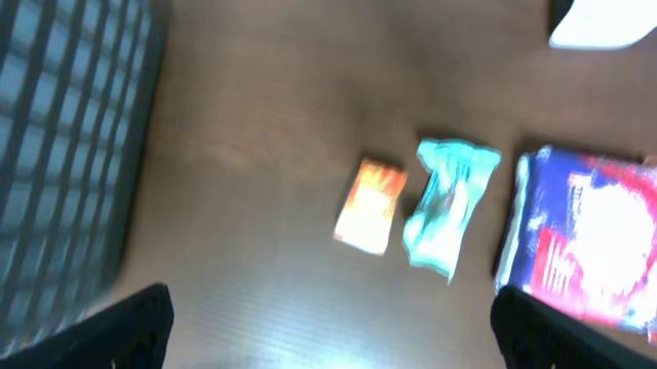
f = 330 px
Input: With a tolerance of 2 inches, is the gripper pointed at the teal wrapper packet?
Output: nope
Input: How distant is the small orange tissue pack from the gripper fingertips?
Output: That's about 8.3 inches.
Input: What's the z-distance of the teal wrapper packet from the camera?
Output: That's 11.7 inches.
